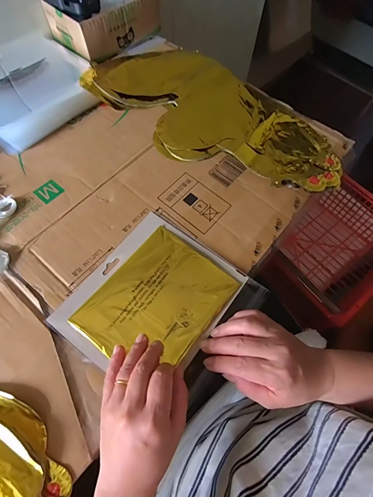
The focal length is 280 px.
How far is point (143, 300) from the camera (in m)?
0.345
